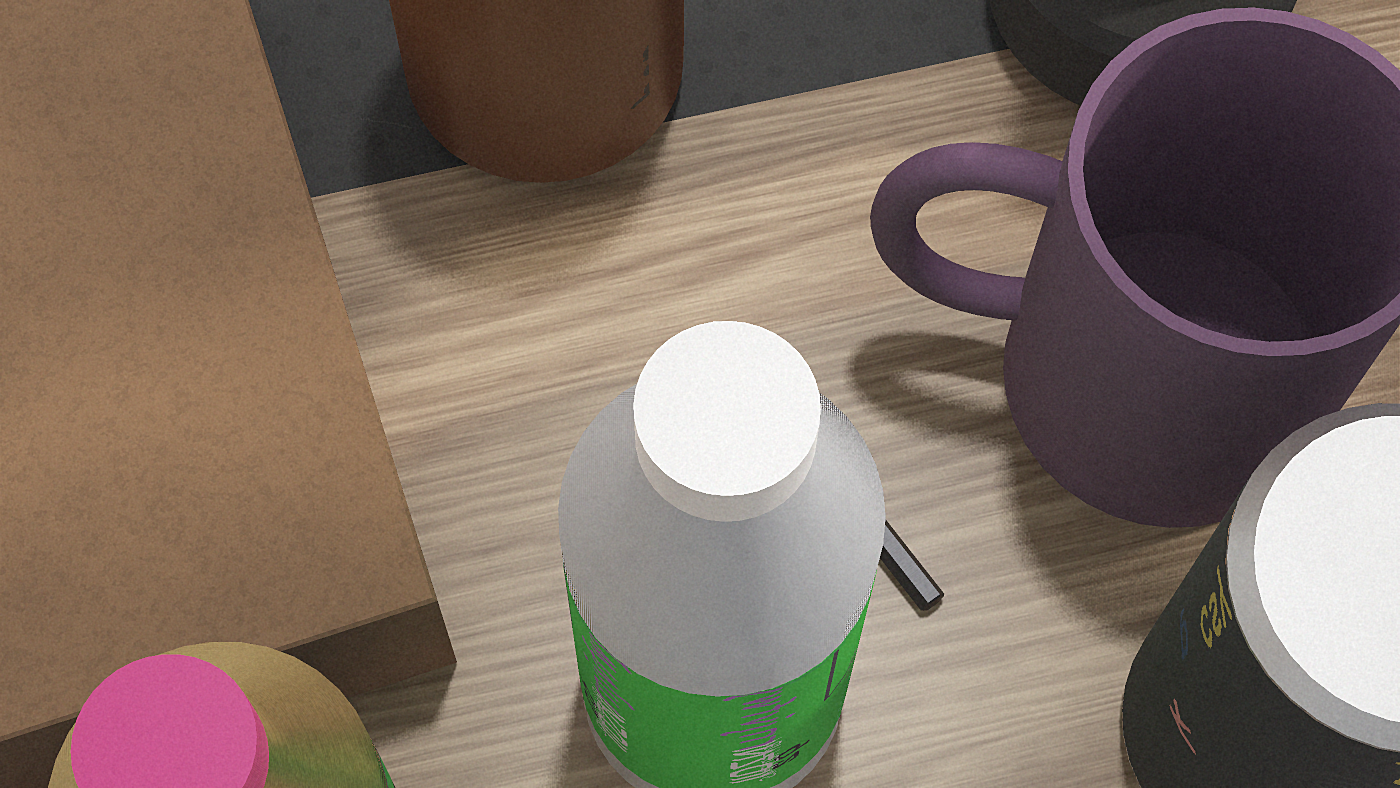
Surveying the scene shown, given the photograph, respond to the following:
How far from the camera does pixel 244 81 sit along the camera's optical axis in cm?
55.7

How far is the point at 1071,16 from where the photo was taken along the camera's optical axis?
1.913ft

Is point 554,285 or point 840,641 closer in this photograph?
point 840,641

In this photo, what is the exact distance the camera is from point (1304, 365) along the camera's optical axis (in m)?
0.481

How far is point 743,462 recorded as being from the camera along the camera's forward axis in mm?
393

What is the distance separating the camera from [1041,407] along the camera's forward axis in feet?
1.825

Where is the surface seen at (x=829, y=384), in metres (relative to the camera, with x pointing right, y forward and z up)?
(0.031, 0.585, 0.002)

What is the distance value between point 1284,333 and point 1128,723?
0.349ft

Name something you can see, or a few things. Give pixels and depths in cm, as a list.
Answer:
- bottle [719, 563]: 41.6 cm

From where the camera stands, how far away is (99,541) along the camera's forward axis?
0.517 metres

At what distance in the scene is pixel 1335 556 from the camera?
0.443m

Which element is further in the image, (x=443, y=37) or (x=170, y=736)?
(x=443, y=37)

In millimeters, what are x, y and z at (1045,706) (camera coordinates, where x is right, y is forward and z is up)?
(78, 557, -70)

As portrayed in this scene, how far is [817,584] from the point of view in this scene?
428 millimetres

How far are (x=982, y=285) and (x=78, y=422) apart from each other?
20.2 centimetres

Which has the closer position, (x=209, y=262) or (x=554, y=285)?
(x=209, y=262)

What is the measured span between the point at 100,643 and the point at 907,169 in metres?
0.194

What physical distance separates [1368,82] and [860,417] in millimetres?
143
